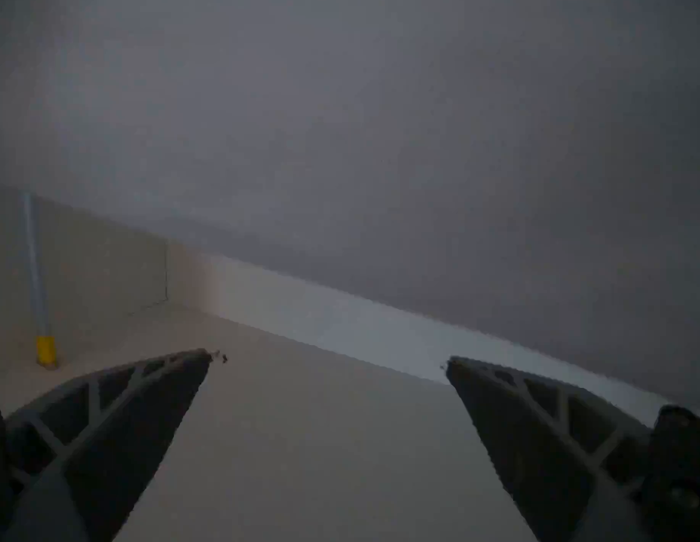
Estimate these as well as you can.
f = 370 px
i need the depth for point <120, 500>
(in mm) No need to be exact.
71 mm
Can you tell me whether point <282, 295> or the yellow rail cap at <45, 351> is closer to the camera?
the yellow rail cap at <45, 351>
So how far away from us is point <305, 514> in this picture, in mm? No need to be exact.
338 mm
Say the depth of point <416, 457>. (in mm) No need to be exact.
421 mm
